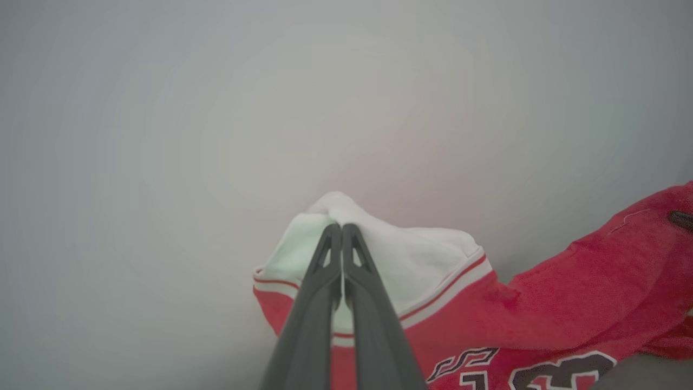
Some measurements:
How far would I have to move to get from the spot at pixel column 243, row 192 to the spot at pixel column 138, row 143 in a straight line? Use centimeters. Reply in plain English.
Straight-line distance, the spot at pixel column 243, row 192 to the spot at pixel column 138, row 143: 8.0 cm.
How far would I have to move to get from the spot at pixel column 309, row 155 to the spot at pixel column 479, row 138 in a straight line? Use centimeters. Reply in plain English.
Straight-line distance, the spot at pixel column 309, row 155 to the spot at pixel column 479, row 138: 16.1 cm.
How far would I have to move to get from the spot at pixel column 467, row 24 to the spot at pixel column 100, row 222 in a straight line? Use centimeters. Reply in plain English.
Straight-line distance, the spot at pixel column 467, row 24 to the spot at pixel column 100, row 222: 33.0 cm.
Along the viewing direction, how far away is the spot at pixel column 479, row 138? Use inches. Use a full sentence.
The depth of the spot at pixel column 479, row 138 is 9.8 in.
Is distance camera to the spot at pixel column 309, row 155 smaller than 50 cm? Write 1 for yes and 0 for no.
1
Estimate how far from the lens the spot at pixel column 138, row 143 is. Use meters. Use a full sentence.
Looking through the camera, the spot at pixel column 138, row 143 is about 0.185 m away.
